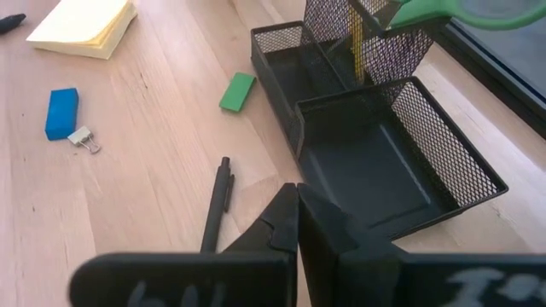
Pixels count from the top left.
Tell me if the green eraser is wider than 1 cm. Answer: yes
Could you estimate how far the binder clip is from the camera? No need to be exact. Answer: 23 cm
